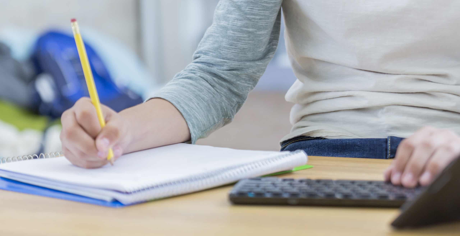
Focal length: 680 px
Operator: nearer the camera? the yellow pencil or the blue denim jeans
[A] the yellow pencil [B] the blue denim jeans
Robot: [A] the yellow pencil
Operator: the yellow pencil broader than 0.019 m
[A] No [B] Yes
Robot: [A] No
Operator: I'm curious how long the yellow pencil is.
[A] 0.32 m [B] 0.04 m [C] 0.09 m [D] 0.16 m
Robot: [D] 0.16 m
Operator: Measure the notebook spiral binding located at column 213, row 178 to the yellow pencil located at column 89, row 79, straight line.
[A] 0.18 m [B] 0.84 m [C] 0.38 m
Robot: [A] 0.18 m
